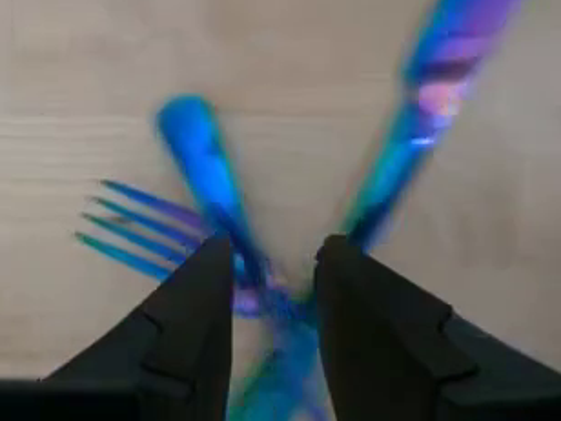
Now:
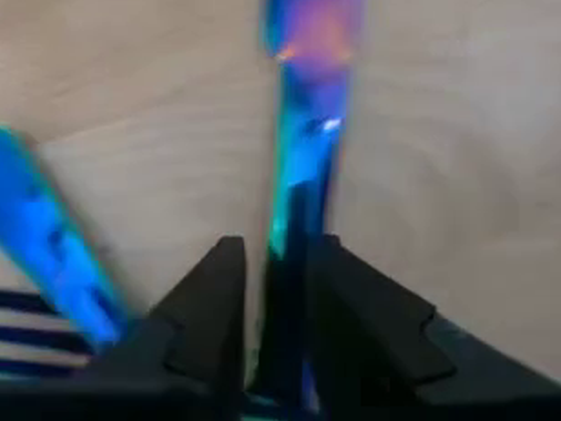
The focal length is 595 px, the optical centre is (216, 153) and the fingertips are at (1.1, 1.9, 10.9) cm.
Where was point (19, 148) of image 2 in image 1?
[208, 116]
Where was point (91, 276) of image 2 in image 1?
[233, 212]
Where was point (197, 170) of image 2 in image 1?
[316, 165]
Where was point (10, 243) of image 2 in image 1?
[189, 175]
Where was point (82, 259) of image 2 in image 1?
[231, 200]
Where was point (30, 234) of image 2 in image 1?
[203, 174]
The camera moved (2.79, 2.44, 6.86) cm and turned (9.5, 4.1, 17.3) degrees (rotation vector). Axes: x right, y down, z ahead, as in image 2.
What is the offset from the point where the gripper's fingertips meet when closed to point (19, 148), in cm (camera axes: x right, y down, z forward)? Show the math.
In image 1: (208, 116)
Lens distortion: small
Without the rotation = (208, 116) rotated by (-9.5, -4.1, -17.3) degrees = (170, 224)
Disparity in x = 170 - 19 = 151 px
Pixels from centre = 170 - 216 = -46 px
Depth = (focal length * move right - pixels from centre * move ahead) / disparity = (595 * 2.79 - (-46) * 6.86) / 151 = (1660.05 - (-315.56)) / 151 = 1975.61 / 151 = 13.1 cm
Right of the camera = (x - centre x) * depth / focal length = (19 - 216) * 13.1 / 595 = -4.3 cm
Down from the camera = (y - centre y) * depth / focal length = (148 - 153) * 13.1 / 595 = -0.1 cm
From the fingertips = (right, down, depth) - fingertips = (-4.3, -0.1, 13.1) - (1.1, 1.9, 10.9) = (-5.4, -2.0, 2.2) cm
Would closing now pinch that exact spot? no
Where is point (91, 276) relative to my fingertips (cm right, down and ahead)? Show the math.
In image 1: (233, 212)
Lens distortion: small
Without the rotation = (233, 212) rotated by (-9.5, -4.1, -17.3) degrees = (223, 311)
Disparity in x = 223 - 91 = 132 px
Pixels from centre = 223 - 216 = 7 px
Depth = (focal length * move right - pixels from centre * move ahead) / disparity = (595 * 2.79 - 7 * 6.86) / 132 = (1660.05 - 48.02) / 132 = 1612.03 / 132 = 12.2 cm
Right of the camera = (x - centre x) * depth / focal length = (91 - 216) * 12.2 / 595 = -2.6 cm
Down from the camera = (y - centre y) * depth / focal length = (276 - 153) * 12.2 / 595 = 2.5 cm
From the fingertips = (right, down, depth) - fingertips = (-2.6, 2.5, 12.2) - (1.1, 1.9, 10.9) = (-3.7, 0.6, 1.3) cm
Would closing now pinch that exact spot? maybe
